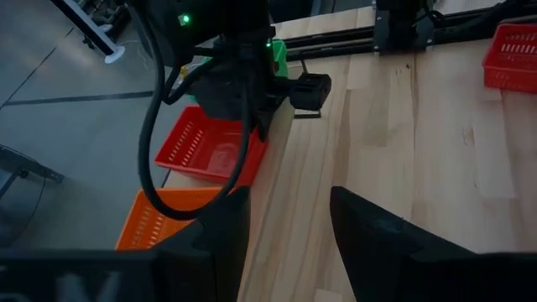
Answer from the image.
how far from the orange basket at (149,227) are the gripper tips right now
My estimate: 335 mm.
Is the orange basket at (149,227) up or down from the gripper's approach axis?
Move the gripper down.
